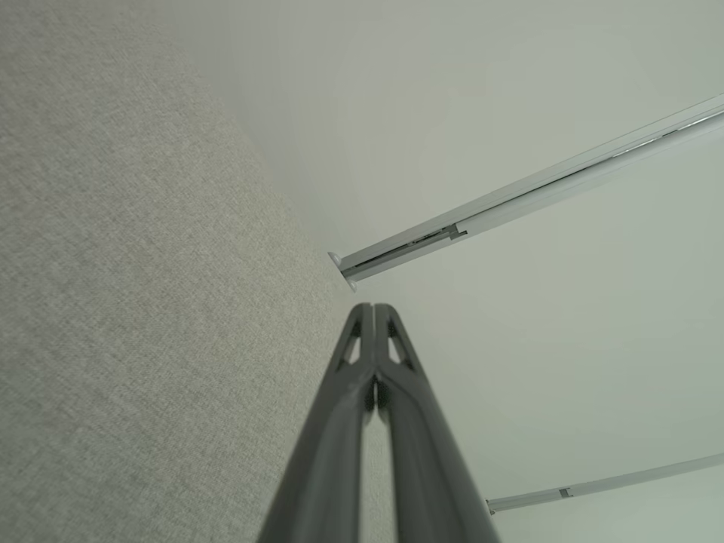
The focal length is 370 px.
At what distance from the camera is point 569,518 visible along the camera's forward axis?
114.3 cm

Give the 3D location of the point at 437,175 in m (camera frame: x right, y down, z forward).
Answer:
(0.138, -0.178, 0.686)

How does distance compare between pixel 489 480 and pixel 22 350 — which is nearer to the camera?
pixel 22 350

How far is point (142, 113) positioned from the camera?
0.778 ft

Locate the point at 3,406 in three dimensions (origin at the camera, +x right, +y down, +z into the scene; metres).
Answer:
(-0.117, 0.044, 0.118)

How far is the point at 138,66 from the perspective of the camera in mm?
258

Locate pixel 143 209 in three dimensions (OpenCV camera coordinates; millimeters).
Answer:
(-117, -33, 204)

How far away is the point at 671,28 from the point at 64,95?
0.76m

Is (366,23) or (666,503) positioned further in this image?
(666,503)

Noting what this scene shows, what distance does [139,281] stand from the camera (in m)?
0.18

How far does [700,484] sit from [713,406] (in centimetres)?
31.7

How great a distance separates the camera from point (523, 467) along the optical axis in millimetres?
1103

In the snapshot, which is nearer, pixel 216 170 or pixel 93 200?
pixel 93 200

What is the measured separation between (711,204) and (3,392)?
0.95 meters

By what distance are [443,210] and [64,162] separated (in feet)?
2.04

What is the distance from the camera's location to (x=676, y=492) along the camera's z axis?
1027mm

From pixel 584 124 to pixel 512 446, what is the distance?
2.929 ft

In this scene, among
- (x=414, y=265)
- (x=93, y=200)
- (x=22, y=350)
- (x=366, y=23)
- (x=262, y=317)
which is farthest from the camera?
(x=414, y=265)

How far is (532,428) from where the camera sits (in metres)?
1.01

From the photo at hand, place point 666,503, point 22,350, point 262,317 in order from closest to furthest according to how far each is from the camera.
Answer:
point 22,350 → point 262,317 → point 666,503

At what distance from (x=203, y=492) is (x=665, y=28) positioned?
79.9cm

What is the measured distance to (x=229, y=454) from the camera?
0.18 m

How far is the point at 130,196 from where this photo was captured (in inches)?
7.87
